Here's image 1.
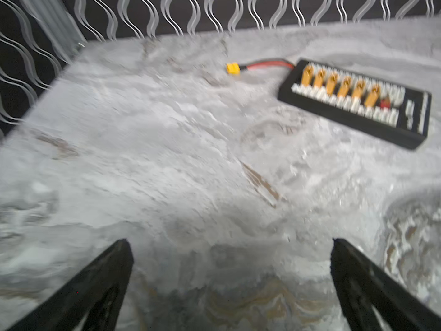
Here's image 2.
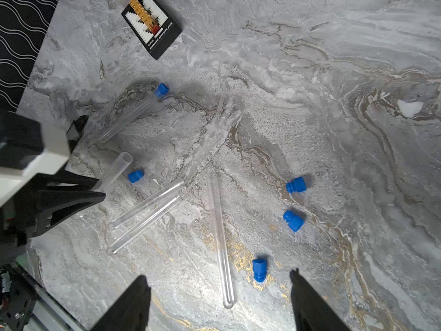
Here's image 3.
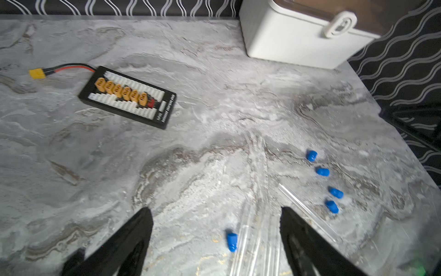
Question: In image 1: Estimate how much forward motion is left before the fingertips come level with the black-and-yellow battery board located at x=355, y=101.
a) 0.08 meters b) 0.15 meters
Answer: b

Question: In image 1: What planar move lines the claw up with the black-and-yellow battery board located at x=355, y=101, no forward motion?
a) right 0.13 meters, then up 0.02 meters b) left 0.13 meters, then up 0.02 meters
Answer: a

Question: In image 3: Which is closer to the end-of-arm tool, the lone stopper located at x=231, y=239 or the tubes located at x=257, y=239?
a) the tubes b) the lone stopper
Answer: b

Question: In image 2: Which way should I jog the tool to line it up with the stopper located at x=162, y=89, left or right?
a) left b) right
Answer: a

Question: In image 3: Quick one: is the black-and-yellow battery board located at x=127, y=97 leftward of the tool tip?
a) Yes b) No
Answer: a

